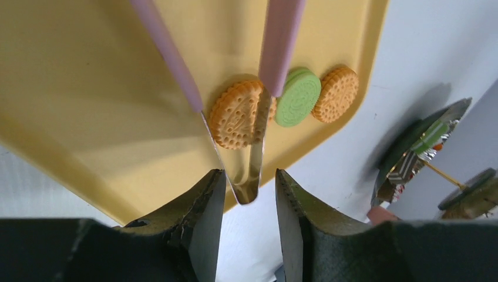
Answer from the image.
1. To push the yellow-orange rectangular plastic tray near (99, 121) off the nearer of the photo's left and right edges, which side of it do I poke, right or left?
right
2. To drag the yellow-orange rectangular plastic tray near (99, 121) toward the centre of the photo, which way should it be pulled, left or right?
right
